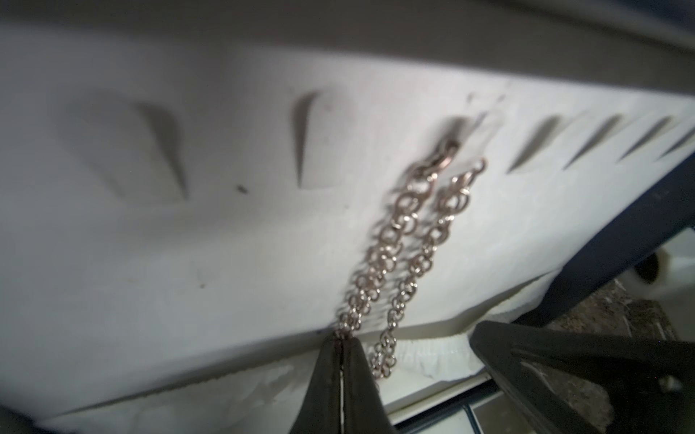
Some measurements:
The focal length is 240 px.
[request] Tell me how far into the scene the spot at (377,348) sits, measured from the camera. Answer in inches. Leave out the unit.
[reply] 4
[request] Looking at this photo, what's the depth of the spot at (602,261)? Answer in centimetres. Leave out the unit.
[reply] 12
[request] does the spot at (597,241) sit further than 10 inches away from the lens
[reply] No.
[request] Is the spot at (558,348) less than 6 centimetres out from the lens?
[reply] No.
